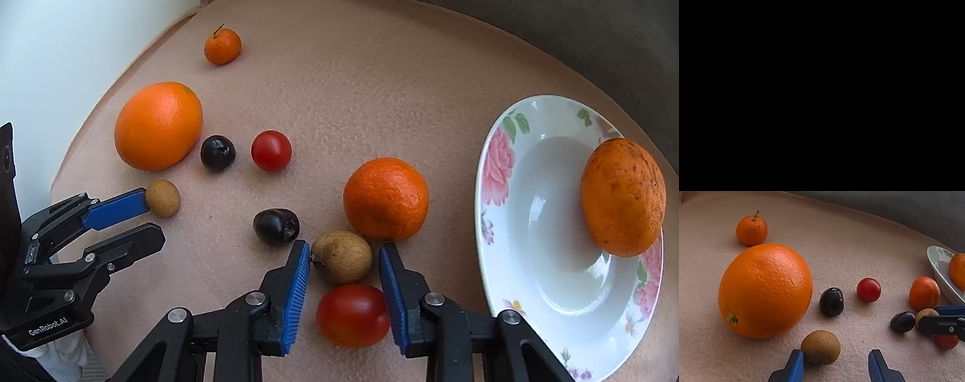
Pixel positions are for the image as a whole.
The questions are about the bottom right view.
Q1. For this image, determine the depth of the small mandarin located at 751,230.
A1. 179 mm

Q2. The cherry tomato located at 868,289 width?
A2. 25 mm

Q3. Hey, how wide's the dark plum located at 832,301?
A3. 21 mm

Q4. Say which is nearer to the lens: the cherry tomato located at 868,289 or the small brown fruit located at 821,346.
A4. the small brown fruit

Q5. Report the point-to-point distance between the cherry tomato located at 868,289 and the dark plum located at 832,301.
A5. 42 mm

